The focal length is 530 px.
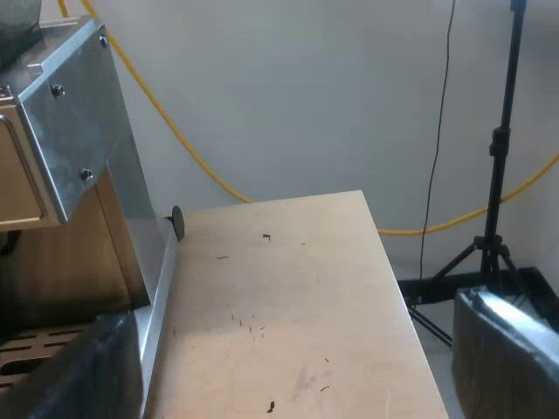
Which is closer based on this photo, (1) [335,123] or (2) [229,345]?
(2) [229,345]

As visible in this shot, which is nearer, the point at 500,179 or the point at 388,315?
the point at 388,315

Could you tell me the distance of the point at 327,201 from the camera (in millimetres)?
845

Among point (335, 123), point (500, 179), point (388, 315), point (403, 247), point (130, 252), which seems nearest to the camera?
point (130, 252)

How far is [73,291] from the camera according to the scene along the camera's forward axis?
1.883ft

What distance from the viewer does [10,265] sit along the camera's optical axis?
0.551 m

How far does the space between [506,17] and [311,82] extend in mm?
434

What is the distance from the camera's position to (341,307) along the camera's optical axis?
2.082 ft

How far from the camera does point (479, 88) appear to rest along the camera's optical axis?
123.7cm

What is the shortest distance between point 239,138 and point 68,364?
1209 mm

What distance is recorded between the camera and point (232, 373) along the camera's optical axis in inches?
22.22

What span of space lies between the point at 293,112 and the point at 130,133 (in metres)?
0.681

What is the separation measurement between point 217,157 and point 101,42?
0.751 metres

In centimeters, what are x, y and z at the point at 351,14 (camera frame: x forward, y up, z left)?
(112.5, 43.0, -13.4)

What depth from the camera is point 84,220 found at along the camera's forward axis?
53.2 cm

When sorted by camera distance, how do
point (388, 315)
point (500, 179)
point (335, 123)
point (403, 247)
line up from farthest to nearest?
point (403, 247) > point (335, 123) > point (500, 179) > point (388, 315)

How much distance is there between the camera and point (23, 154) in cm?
37.7

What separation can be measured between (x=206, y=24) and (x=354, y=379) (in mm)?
839

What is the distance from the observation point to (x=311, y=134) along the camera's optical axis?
127.7 centimetres

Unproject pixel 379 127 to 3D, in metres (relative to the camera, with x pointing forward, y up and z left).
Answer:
(1.277, 0.219, -0.220)

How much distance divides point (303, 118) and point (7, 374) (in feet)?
2.906

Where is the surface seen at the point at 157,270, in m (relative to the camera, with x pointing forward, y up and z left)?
(0.634, -0.060, 0.154)

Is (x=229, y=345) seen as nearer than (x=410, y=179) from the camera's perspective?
Yes
